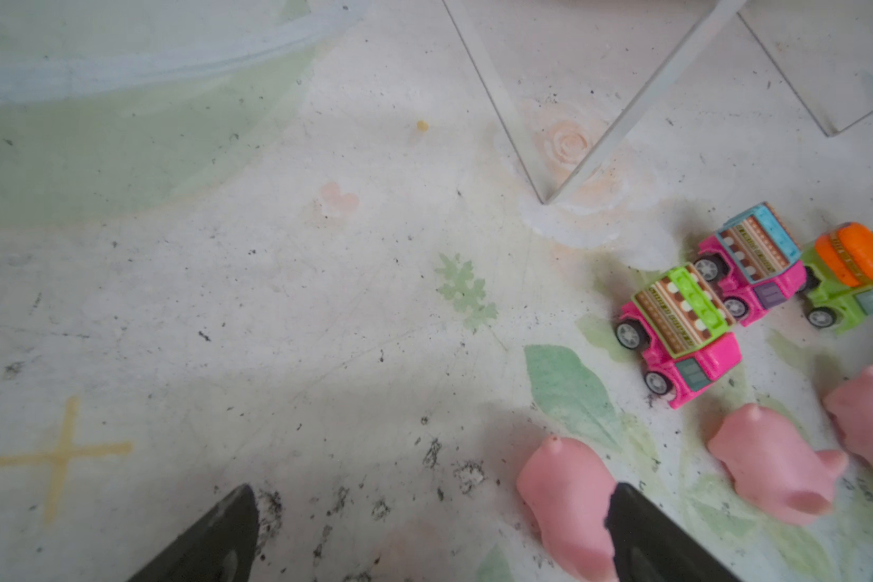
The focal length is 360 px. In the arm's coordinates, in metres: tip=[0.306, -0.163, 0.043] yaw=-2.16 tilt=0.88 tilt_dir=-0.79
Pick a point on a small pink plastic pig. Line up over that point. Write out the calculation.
Small pink plastic pig: at (565, 480)
Where the gripper would land: (410, 499)
Gap right in the picture ≈ 0.046 m
Gap up in the picture ≈ 0.005 m
Picture right, in the arm's axes = (cos(yaw), sin(yaw)) = (cos(-2.16), sin(-2.16)) = (-0.556, -0.831)
Picture up, in the arm's axes = (-sin(yaw), cos(yaw)) = (0.831, -0.556)
Move = gap right × picture right + gap up × picture up = 0.046 × (-0.556, -0.831) + 0.005 × (0.831, -0.556) = (-0.021, -0.041) m
Target = tip + move = (0.306, -0.163) + (-0.021, -0.041) = (0.285, -0.204) m
Length of the move = √((-0.021)² + (-0.041)²) = 0.046 m
Already lined up (within 0.02 m)? 0.046 ≥ 0.02, so no
